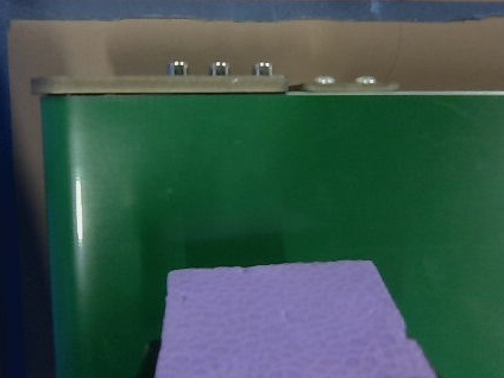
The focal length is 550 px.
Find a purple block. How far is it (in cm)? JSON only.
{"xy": [290, 359], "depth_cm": 12.1}
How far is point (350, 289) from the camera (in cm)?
14.4
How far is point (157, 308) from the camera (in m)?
0.18
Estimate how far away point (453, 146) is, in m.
0.19
